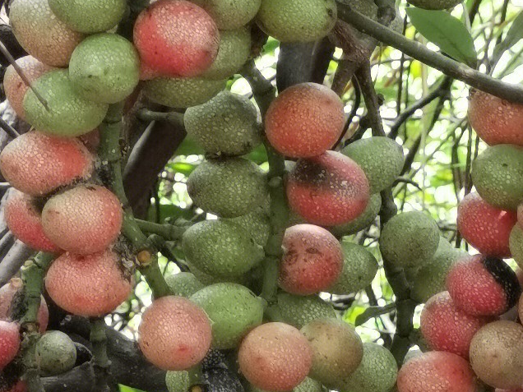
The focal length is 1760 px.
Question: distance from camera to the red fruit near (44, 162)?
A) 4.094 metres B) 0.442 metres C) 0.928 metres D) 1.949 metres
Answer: B

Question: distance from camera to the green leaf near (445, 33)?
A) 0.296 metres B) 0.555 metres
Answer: B

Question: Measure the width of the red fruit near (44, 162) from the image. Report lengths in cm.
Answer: 1.6 centimetres.

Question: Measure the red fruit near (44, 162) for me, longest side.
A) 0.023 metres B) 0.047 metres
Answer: A

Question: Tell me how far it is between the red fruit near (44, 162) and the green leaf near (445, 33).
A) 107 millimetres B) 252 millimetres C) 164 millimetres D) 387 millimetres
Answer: C

